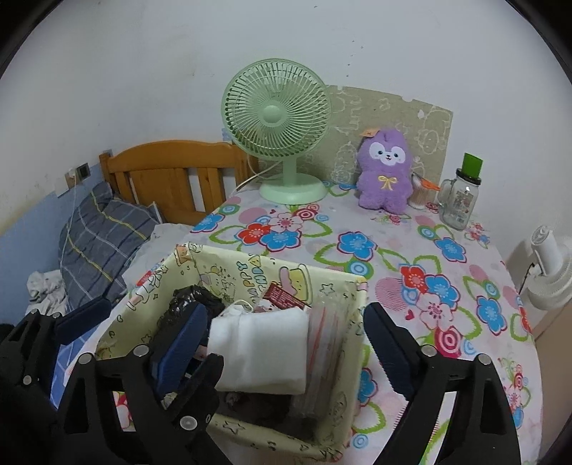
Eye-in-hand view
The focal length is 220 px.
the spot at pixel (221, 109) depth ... 14.8 inches.
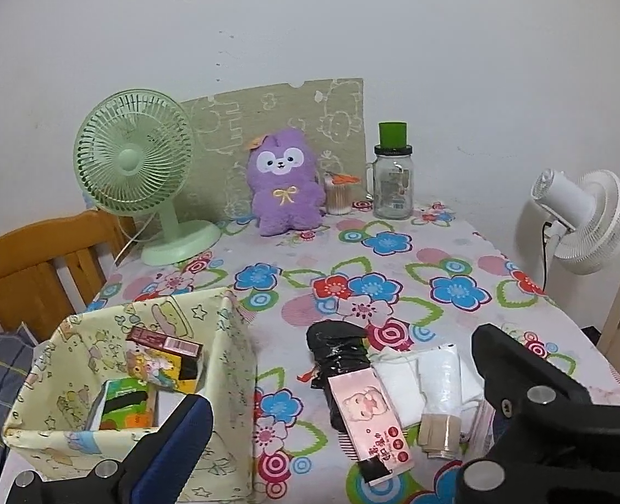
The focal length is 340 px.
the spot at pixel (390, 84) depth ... 26.3 inches.
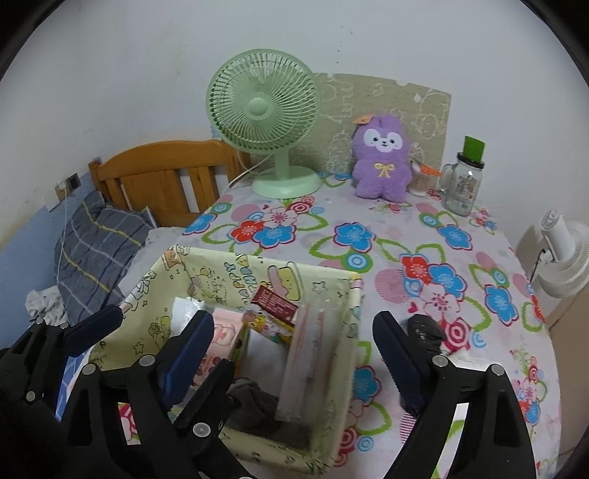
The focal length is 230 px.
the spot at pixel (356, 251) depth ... 13.8 inches.
